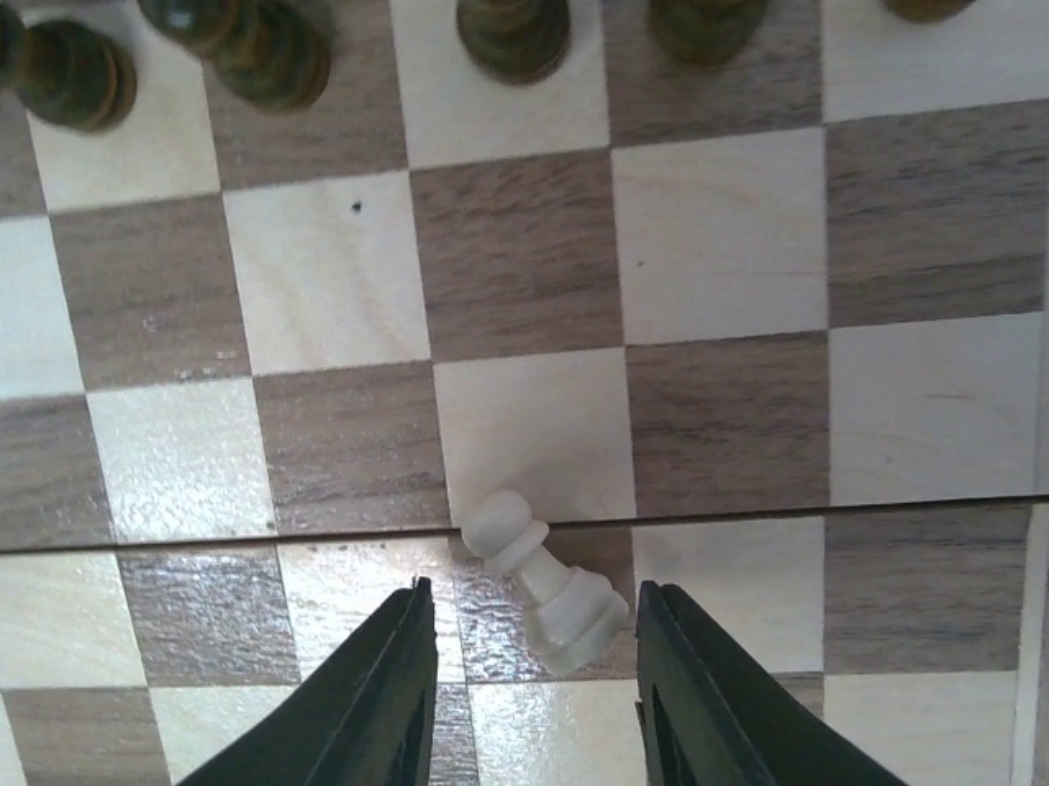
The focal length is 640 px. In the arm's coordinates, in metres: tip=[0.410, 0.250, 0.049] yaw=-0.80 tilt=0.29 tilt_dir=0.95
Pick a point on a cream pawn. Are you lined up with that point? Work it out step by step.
Cream pawn: pixel (546, 582)
Going straight down, the gripper lands at: (536, 613)
Error right in the picture: about 0.001 m
Error up in the picture: about 0.004 m
Picture right, in the arm's axes = (cos(yaw), sin(yaw)) = (cos(-0.80), sin(-0.80)) = (0.697, -0.717)
Picture up, in the arm's axes = (-sin(yaw), cos(yaw)) = (0.717, 0.697)
Move = error right * picture right + error up * picture up = 0.001 * (0.697, -0.717) + 0.004 * (0.717, 0.697) = (0.004, 0.002) m
New position = tip + move = (0.410, 0.250) + (0.004, 0.002) = (0.414, 0.252) m
Distance to move = sqrt(0.004^2 + 0.002^2) = 0.004 m
Lined up (within 0.02 m)? 0.004 < 0.02, so yes
